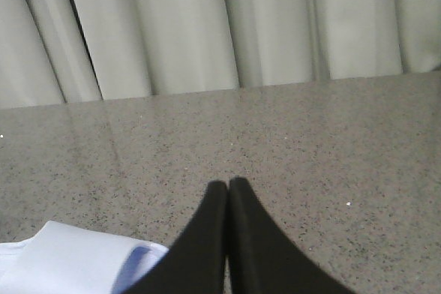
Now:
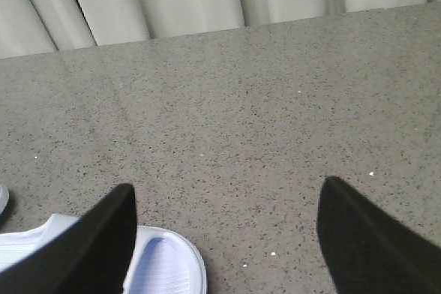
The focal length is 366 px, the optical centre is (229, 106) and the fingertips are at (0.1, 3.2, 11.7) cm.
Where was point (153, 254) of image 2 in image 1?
[139, 264]
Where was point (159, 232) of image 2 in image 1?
[145, 243]
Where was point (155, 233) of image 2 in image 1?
[141, 243]
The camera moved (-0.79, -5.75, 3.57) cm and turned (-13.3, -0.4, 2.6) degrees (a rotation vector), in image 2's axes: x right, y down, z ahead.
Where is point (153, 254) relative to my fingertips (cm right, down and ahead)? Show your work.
Same point in image 1: (139, 264)
Lens distortion: small
With the camera's turn undone = (139, 264) rotated by (13.3, 0.4, -2.6) degrees = (153, 174)
Parallax in y = 174 - 254 = -80 px
Pixels from centre = 174 - 106 = 68 px
Depth = (focal length × move down - pixels from centre × move ahead) / parallax = (366 × (-5.75) - 68 × 3.57) / (-80) = (-2104.5 - 242.76) / (-80) = -2347.26 / (-80) = 29.3 cm
Right of the camera = (x - centre x) × depth / focal length = (153 - 229) × 29.3 / 366 = -6.1 cm
Down from the camera = (y - centre y) × depth / focal length = (254 - 106) × 29.3 / 366 = 11.8 cm
Offset = (right, down, depth) - fingertips = (-6.1, 11.8, 29.3) - (0.1, 3.2, 11.7) = (-6.2, 8.6, 17.6) cm
Would the fingertips close on that exact spot? no
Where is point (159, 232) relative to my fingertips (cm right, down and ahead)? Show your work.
Same point in image 1: (145, 243)
Lens distortion: small
With the camera's turn undone = (145, 243) rotated by (13.3, 0.4, -2.6) degrees = (156, 156)
Parallax in y = 156 - 232 = -76 px
Pixels from centre = 156 - 106 = 50 px
Depth = (focal length × move down - pixels from centre × move ahead) / parallax = (366 × (-5.75) - 50 × 3.57) / (-76) = (-2104.5 - 178.5) / (-76) = -2283 / (-76) = 30.0 cm
Right of the camera = (x - centre x) × depth / focal length = (159 - 229) × 30.0 / 366 = -5.7 cm
Down from the camera = (y - centre y) × depth / focal length = (232 - 106) × 30.0 / 366 = 10.3 cm
Offset = (right, down, depth) - fingertips = (-5.7, 10.3, 30.0) - (0.1, 3.2, 11.7) = (-5.8, 7.1, 18.3) cm
Would the fingertips close on that exact spot? no
